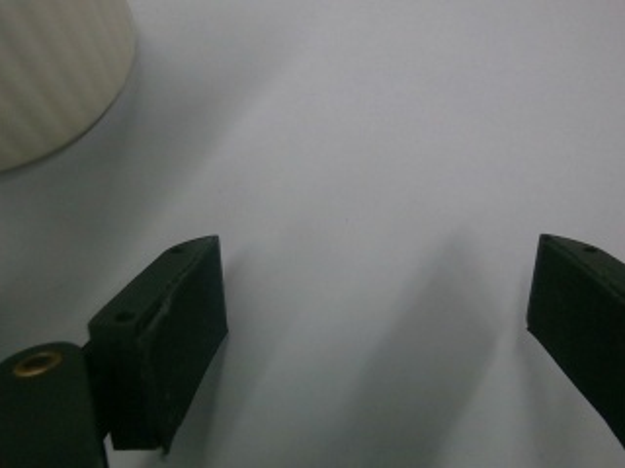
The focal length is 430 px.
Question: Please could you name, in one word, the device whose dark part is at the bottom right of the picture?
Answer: Gripper

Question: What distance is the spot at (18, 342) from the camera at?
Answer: 101 mm

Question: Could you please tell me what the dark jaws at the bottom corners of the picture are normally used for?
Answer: Gripping and holding objects

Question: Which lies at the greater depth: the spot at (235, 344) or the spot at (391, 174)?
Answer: the spot at (391, 174)

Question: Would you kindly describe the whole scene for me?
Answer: Two dark gripper jaws reach in from the lower left and right over a plain, pale surface. Part of a cream, ribbed, rounded object is visible in the top left corner. Soft shadows fall across the surface, which is otherwise empty.

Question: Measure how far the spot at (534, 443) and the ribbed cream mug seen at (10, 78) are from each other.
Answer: 144 mm

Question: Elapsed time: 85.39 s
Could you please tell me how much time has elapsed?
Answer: 85.39 s

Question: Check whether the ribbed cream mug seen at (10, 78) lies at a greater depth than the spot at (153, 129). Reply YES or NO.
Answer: NO

